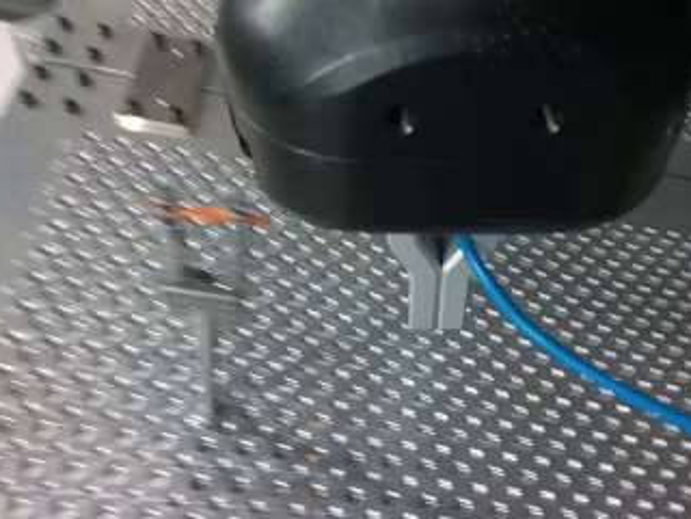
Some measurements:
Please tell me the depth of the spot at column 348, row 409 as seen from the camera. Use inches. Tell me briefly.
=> The estimated depth of the spot at column 348, row 409 from the camera is 14.9 inches.
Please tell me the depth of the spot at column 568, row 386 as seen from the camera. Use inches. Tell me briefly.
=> The estimated depth of the spot at column 568, row 386 from the camera is 16.2 inches.
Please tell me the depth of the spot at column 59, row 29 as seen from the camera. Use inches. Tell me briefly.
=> The estimated depth of the spot at column 59, row 29 from the camera is 20.9 inches.
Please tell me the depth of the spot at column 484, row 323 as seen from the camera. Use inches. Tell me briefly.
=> The estimated depth of the spot at column 484, row 323 from the camera is 16.9 inches.
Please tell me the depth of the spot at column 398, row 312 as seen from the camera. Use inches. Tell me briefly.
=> The estimated depth of the spot at column 398, row 312 from the camera is 16.7 inches.
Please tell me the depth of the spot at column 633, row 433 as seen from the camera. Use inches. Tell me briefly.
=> The estimated depth of the spot at column 633, row 433 from the camera is 15.6 inches.
